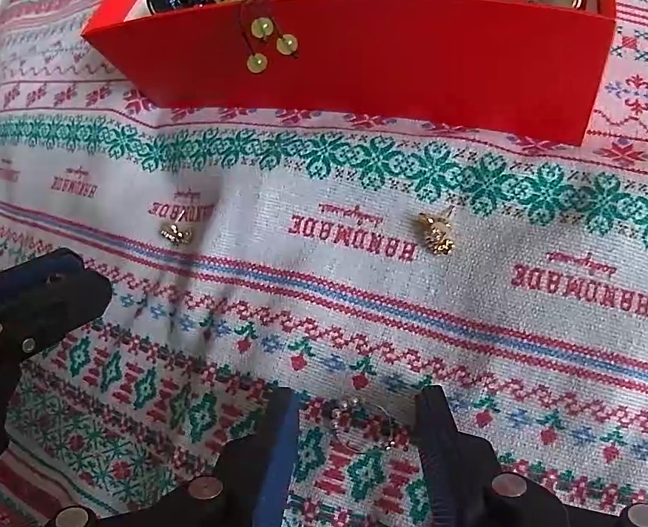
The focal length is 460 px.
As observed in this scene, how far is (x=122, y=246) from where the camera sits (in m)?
0.173

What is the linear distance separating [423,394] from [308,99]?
0.352ft

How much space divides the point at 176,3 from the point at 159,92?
0.049m

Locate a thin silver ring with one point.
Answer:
(365, 421)

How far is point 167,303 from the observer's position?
6.27 inches

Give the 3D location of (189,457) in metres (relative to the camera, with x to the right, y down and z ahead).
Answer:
(-0.043, 0.060, 0.130)

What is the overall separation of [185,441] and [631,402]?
0.133 metres

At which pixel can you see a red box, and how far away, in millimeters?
[373,75], 130 millimeters

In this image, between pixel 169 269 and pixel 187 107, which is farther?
pixel 187 107

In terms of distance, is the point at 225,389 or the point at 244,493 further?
the point at 225,389

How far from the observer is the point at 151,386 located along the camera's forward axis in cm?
15.0

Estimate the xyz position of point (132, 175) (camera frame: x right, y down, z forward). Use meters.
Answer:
(-0.083, -0.038, 0.182)

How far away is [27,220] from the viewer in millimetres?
199

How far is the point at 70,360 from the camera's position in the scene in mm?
163

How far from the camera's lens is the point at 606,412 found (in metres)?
0.099

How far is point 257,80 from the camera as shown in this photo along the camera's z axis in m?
0.153

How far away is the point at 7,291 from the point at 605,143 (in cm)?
21.1

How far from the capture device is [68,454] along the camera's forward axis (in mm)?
146

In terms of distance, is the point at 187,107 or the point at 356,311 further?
the point at 187,107
